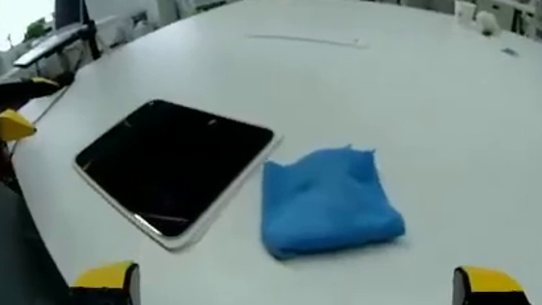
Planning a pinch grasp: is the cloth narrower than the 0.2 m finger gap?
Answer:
Yes
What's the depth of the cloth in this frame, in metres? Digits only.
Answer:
0.195
